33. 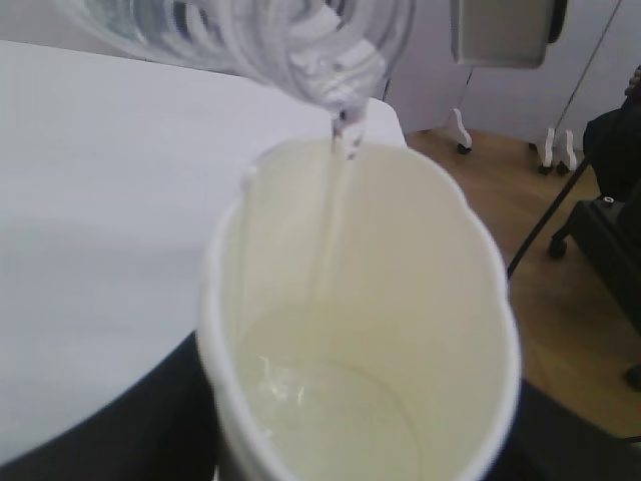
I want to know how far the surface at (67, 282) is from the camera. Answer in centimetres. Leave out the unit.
26.1
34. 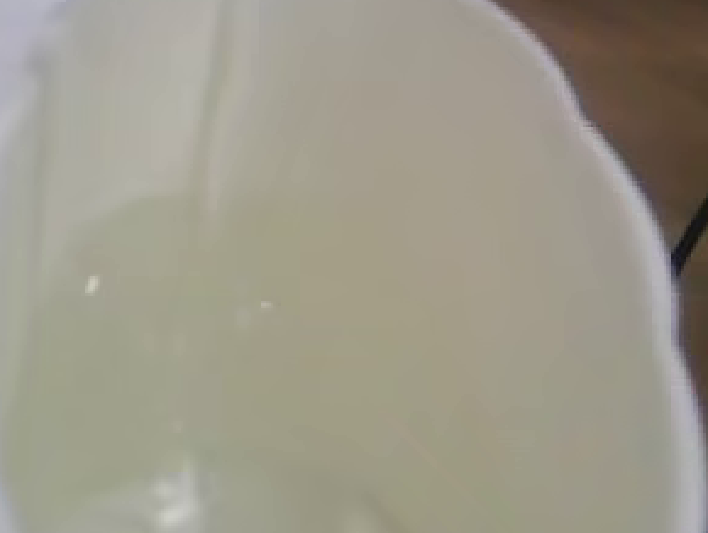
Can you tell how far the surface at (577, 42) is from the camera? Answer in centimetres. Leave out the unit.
173.4
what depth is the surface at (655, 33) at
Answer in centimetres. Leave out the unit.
180.9
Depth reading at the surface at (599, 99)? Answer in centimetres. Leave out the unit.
164.1
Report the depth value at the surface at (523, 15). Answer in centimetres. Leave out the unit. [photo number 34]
175.4
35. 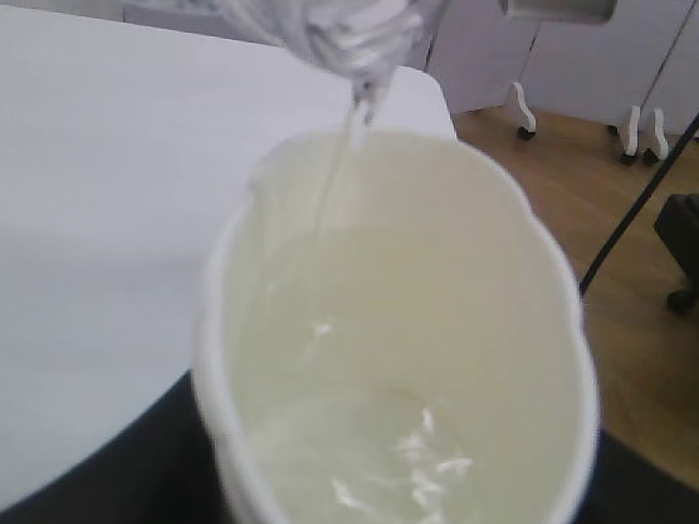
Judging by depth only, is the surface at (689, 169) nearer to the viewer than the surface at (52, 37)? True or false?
False
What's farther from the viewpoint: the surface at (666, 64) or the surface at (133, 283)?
surface at (666, 64)
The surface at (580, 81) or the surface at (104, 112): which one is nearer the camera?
surface at (104, 112)
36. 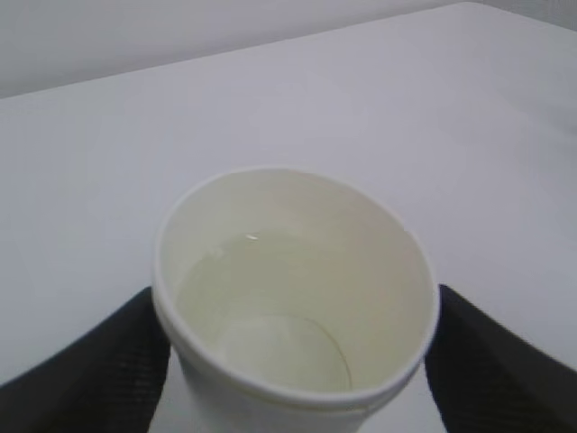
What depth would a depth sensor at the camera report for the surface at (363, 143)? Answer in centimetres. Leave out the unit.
33.3
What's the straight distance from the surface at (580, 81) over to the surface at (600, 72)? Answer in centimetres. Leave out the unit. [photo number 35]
6.1
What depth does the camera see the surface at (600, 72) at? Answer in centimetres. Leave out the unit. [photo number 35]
185.6
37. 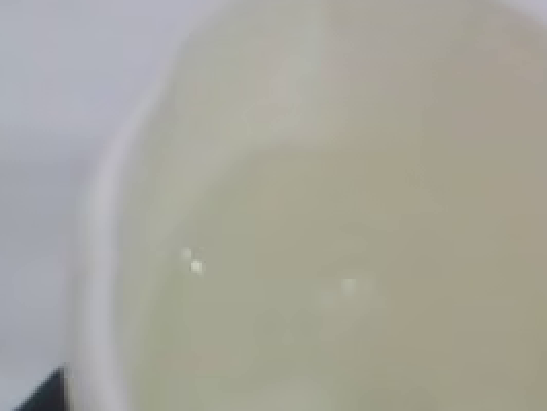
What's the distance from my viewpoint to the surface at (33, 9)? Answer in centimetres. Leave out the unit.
37.9
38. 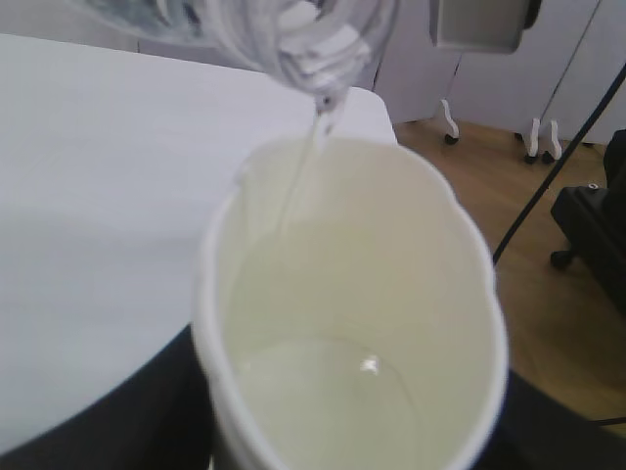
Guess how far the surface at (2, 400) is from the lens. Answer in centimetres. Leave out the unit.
20.3
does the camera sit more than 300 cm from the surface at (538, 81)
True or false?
False
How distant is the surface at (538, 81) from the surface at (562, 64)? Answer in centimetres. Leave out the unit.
9.9
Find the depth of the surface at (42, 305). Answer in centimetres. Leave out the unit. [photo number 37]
27.4
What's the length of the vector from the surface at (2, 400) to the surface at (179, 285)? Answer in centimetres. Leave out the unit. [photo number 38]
9.4
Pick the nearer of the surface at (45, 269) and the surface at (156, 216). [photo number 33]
surface at (45, 269)
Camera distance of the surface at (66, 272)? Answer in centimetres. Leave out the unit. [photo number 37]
28.3
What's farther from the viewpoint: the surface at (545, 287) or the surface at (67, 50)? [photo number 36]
surface at (67, 50)
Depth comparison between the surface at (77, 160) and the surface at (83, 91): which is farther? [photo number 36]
surface at (83, 91)
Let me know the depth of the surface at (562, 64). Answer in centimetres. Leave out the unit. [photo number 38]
182.6
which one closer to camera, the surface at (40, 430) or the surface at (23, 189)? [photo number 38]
surface at (40, 430)
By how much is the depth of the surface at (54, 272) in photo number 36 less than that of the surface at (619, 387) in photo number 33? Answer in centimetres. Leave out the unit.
90.4
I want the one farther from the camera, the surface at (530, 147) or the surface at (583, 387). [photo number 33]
surface at (530, 147)
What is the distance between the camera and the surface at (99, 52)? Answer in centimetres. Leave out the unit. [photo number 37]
36.3
